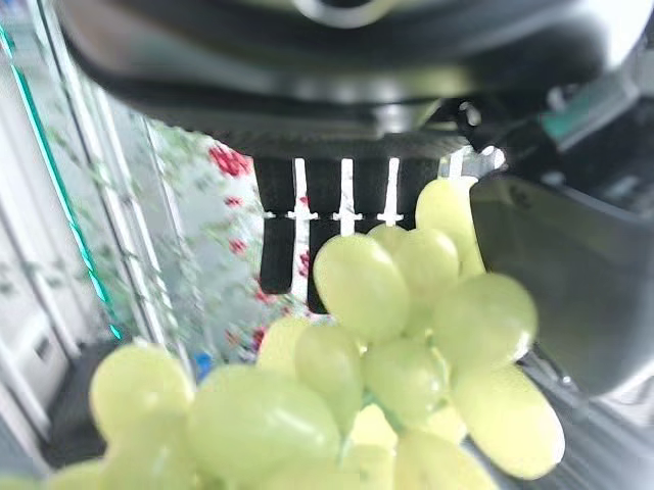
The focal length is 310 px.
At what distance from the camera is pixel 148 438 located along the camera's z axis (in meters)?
0.064

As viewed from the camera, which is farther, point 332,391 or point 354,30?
point 332,391

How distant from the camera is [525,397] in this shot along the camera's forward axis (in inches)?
2.94

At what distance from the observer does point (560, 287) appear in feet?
0.214

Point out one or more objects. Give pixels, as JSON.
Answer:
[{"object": "grapes", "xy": [409, 327]}]

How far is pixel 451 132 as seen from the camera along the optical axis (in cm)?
6.9

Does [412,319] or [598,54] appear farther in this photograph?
[412,319]

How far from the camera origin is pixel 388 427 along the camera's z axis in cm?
7.9

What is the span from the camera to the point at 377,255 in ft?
0.260

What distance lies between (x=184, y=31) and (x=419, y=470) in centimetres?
9.3

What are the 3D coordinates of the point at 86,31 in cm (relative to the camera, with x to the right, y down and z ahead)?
(-3.7, -3.2, 4.4)

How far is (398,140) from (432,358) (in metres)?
0.054

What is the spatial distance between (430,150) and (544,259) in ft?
0.125

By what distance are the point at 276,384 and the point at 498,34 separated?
7.0cm

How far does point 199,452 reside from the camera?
0.059 m

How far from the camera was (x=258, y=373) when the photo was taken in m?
0.065

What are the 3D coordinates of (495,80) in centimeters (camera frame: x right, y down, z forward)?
(2.4, -2.7, 5.0)

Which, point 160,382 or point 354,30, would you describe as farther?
point 160,382
